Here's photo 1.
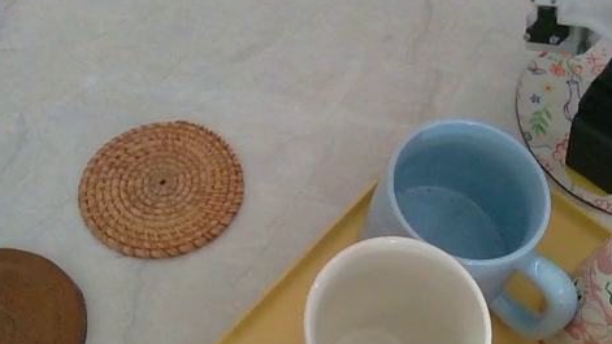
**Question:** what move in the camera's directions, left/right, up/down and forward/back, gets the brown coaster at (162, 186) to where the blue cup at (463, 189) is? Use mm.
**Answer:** 204mm right, 1mm down, 5mm forward.

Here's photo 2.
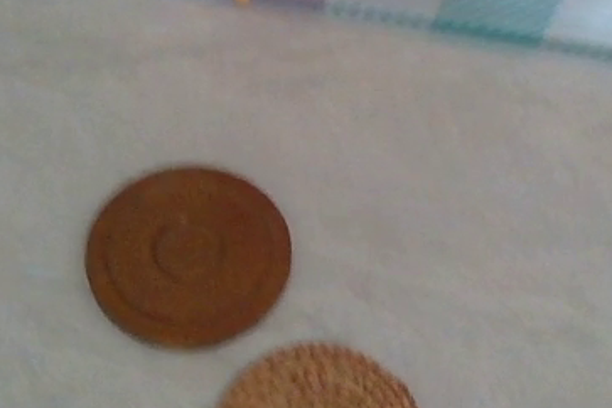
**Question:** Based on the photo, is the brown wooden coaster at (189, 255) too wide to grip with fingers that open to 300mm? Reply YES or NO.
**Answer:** NO.

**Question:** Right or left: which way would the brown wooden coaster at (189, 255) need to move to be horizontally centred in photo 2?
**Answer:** Right.

